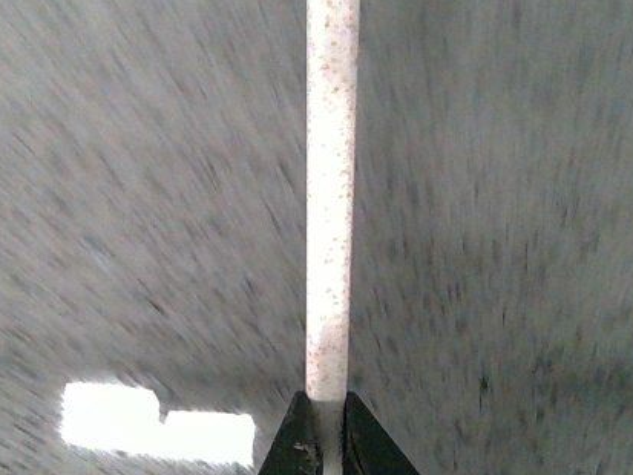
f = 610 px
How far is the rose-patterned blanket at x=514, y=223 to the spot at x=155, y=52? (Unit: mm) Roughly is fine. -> This photo doesn't show any rose-patterned blanket.
